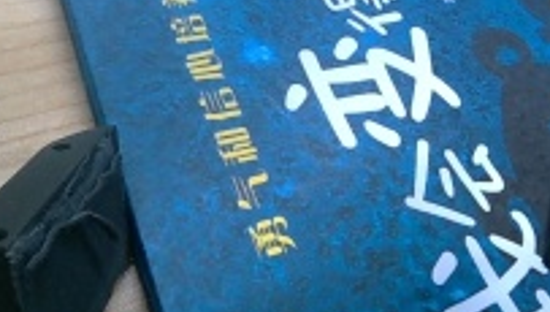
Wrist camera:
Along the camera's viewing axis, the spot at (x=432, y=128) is 110 millimetres out.
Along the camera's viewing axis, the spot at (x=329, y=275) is 90 millimetres out.
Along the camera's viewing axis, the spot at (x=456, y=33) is 131 millimetres out.
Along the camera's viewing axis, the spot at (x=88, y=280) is 75 millimetres out.
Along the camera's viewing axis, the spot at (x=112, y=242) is 83 millimetres out.
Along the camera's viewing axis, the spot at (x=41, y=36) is 121 millimetres out.
